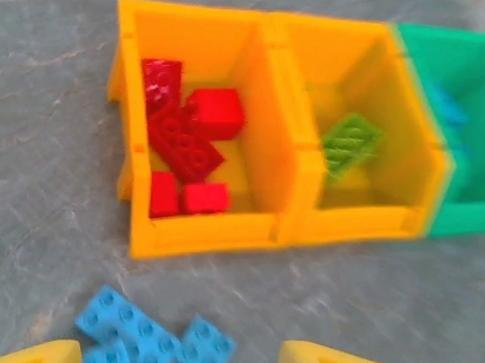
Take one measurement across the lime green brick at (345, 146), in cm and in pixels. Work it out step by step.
Real size ≈ 3.8 cm
Opposite edges: (332, 127), (358, 164)
Size in pixels = √((358 - 332)² + (164 - 127)²) = 45 px
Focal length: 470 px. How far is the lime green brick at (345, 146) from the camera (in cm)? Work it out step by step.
Depth = focal length × real size / size in pixels = 470 × 3.8 / 45 = 39.7 cm
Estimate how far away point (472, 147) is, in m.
0.448
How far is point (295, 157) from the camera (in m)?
0.315
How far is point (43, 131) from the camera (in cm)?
36.1
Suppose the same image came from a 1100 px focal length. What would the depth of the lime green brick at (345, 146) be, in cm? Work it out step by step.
Depth = focal length × real size / size in pixels = 1100 × 3.8 / 45 = 92.9 cm
